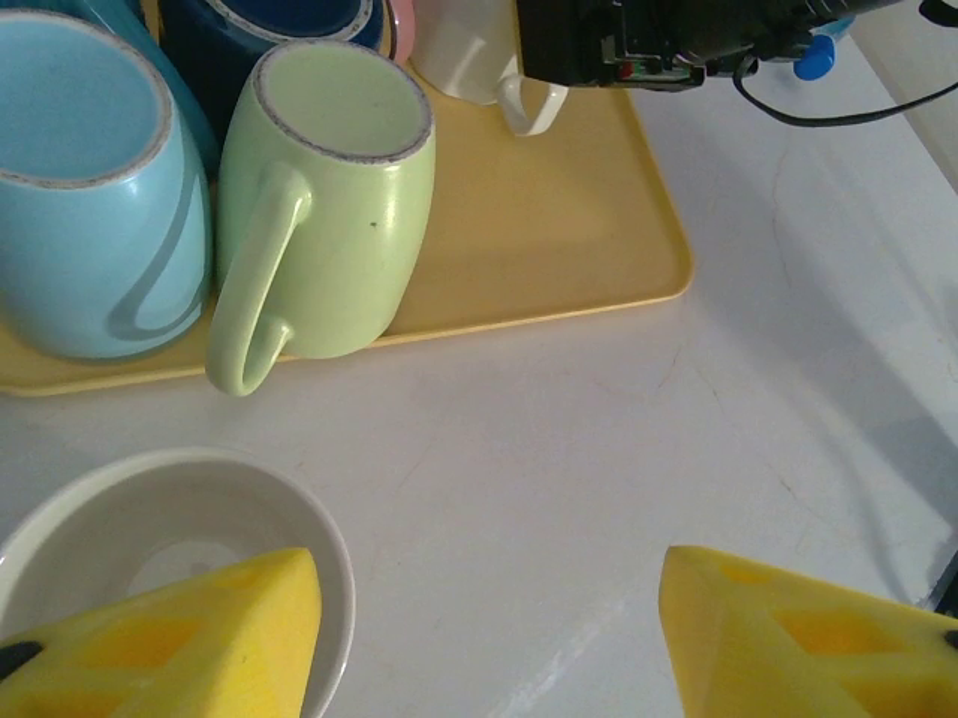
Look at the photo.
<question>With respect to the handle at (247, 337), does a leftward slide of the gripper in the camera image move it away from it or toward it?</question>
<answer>Toward it.</answer>
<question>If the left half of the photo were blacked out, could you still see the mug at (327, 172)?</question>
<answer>No.</answer>
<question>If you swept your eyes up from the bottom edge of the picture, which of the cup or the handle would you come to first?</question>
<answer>The handle.</answer>
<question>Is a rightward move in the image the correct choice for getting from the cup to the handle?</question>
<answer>No.</answer>
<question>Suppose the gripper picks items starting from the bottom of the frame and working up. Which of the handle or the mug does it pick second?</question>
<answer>The mug.</answer>
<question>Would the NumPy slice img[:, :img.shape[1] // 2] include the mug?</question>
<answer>Yes.</answer>
